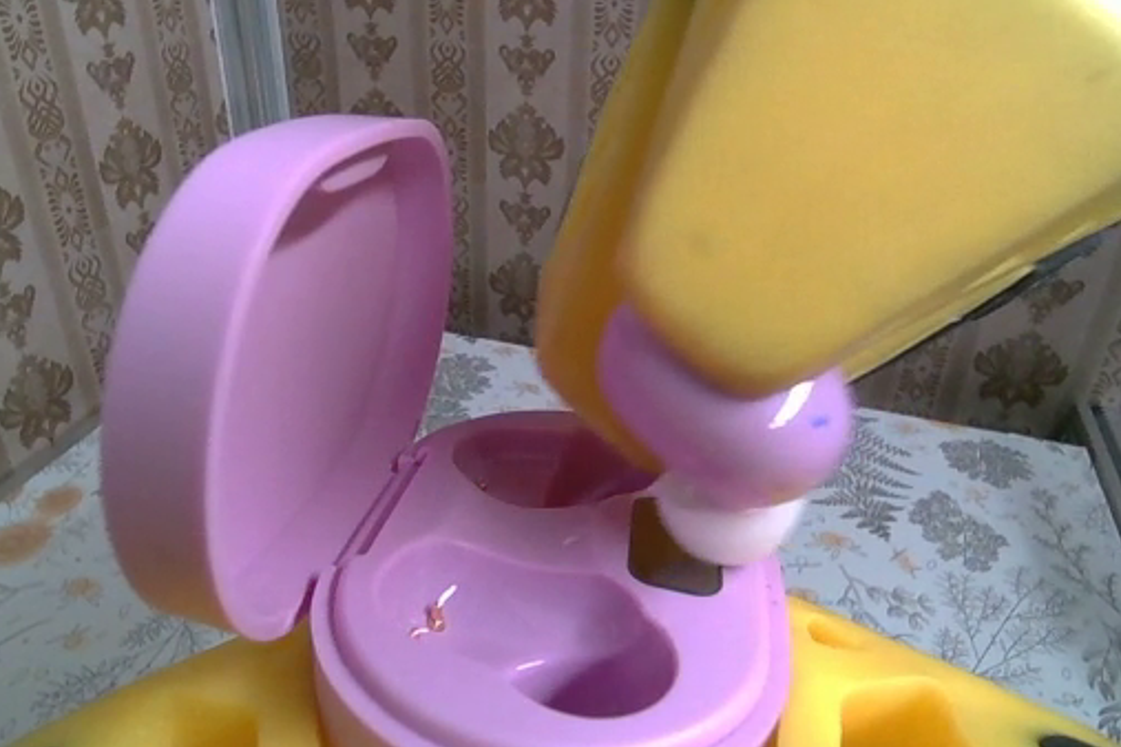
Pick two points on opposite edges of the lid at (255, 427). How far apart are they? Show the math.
True size ~ 4.5 cm
Endpoints: (207, 622), (333, 118)
Apparent size = sqrt((333 - 207)**2 + (622 - 118)**2) = 520 px
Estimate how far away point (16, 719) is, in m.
0.424
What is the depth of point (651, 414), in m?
0.065
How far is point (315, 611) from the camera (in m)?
0.077
